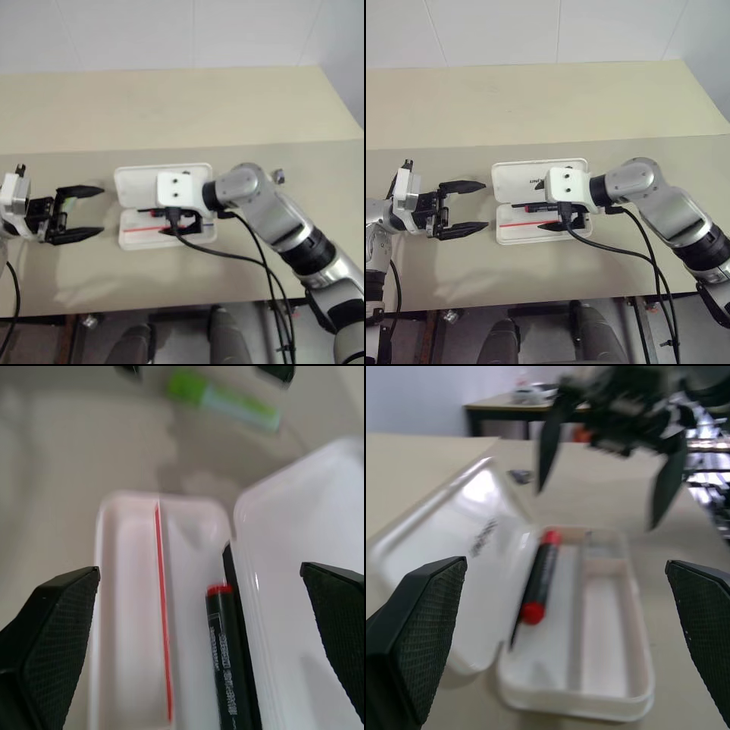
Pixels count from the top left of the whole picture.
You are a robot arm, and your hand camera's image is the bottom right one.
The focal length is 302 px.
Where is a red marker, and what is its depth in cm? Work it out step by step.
Location: (537, 578)
Edges: (530, 575), (551, 579)
Size in pixels = √((551 − 530)² + (579 − 575)²) = 21 px
Actual size ≈ 1.9 cm
Distance = focal length × actual size ÷ size in pixels = 302 × 1.9 ÷ 21 = 27.3 cm
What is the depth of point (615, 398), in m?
0.205
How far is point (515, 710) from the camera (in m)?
0.175
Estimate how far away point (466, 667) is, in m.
0.174
